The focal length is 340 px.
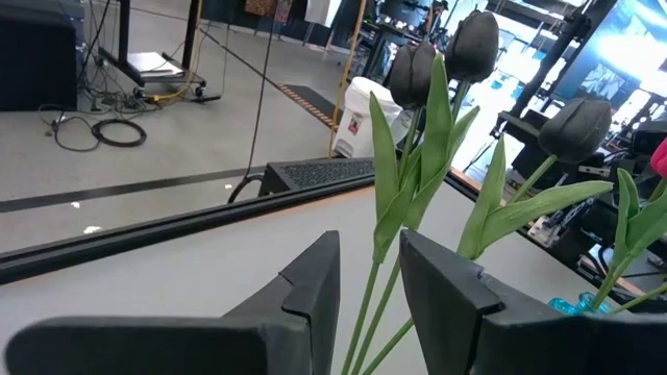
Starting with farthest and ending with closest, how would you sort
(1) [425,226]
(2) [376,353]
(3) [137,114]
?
(3) [137,114], (1) [425,226], (2) [376,353]

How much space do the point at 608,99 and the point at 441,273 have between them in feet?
5.721

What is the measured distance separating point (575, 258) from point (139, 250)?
79.4cm

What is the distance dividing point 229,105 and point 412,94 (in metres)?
2.851

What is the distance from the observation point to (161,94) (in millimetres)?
2464

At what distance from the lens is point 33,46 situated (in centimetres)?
165.5

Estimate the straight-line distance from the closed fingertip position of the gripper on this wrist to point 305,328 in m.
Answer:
0.059

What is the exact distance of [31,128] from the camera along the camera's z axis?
1.714m

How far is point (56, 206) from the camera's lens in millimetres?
1385

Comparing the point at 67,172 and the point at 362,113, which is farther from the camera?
the point at 362,113

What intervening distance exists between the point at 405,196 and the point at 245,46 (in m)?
4.843

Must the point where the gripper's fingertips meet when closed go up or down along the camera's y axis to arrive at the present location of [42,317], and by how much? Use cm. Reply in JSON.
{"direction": "down", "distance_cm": 8.6}

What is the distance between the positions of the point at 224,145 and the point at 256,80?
5.195 ft

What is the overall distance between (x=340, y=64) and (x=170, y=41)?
9.073ft

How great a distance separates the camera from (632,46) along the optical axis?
1.197m

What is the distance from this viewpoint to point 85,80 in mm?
2092

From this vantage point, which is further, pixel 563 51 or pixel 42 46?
pixel 42 46

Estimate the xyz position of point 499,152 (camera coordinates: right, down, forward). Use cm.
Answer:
(11.7, -2.7, 24.0)

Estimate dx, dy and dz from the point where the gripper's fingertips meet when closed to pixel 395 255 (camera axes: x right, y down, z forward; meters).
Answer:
(0.086, 0.086, 0.436)

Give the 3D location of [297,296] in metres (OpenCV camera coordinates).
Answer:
(-0.007, 0.020, 0.063)

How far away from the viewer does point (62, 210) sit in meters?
1.382

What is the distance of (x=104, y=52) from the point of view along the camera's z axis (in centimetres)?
247.7

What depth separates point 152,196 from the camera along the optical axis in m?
1.639

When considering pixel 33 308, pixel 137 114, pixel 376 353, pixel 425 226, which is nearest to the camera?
pixel 33 308

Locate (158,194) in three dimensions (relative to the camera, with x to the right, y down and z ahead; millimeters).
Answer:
(-881, 17, 1670)

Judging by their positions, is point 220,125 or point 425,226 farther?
point 220,125

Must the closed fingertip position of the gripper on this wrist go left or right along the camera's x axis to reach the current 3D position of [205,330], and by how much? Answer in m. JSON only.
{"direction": "left", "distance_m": 0.023}
